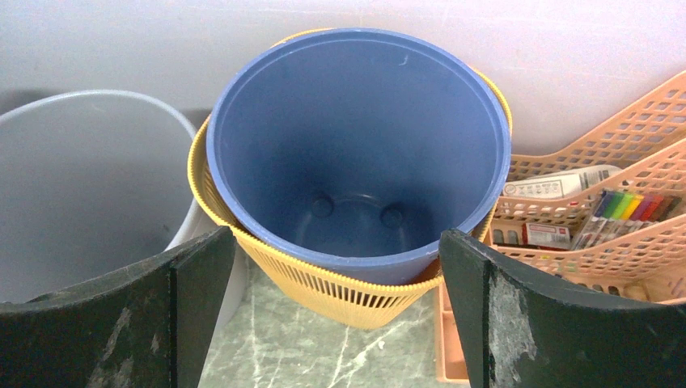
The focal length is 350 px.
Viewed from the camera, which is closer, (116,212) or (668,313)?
(668,313)

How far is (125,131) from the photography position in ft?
1.262

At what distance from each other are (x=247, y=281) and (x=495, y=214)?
15.68 inches

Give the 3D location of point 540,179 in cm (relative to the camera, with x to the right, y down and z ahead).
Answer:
(30.5, -2.1, 55.7)

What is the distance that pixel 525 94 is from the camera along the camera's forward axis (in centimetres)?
45.5

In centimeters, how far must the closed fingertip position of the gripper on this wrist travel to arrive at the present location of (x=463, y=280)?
5.5

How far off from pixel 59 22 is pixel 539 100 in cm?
58.5

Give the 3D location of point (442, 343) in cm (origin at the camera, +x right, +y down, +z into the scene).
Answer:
(12.1, 19.7, 45.3)

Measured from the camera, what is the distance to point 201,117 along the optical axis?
1.706 feet

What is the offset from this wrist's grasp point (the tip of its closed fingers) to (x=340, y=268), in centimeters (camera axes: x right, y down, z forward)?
(0.0, 3.2, 8.4)

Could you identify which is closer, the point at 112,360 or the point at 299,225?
the point at 112,360

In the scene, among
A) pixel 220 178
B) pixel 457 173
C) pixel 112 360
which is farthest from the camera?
pixel 457 173

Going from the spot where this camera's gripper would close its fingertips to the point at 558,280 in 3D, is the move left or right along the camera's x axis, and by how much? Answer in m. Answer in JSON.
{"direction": "right", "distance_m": 0.057}

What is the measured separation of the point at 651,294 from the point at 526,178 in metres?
0.239

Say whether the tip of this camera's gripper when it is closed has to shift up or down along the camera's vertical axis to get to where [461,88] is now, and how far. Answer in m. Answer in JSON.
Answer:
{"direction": "up", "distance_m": 0.117}

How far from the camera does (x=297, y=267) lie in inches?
9.73

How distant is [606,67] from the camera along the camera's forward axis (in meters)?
0.408

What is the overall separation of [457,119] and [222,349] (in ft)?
1.395

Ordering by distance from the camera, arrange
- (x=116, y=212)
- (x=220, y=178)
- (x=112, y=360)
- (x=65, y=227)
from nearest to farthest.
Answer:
(x=112, y=360) < (x=220, y=178) < (x=65, y=227) < (x=116, y=212)

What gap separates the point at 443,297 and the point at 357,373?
0.156 m

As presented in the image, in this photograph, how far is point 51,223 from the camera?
1.321 ft

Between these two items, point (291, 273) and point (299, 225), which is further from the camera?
point (299, 225)

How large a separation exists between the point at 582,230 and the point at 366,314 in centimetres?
35.3

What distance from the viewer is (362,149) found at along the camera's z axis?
18.25 inches

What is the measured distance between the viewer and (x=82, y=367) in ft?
0.218

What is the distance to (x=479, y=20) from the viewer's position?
36.7 centimetres

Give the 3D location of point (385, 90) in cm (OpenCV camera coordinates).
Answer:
(4.0, -11.1, 38.5)
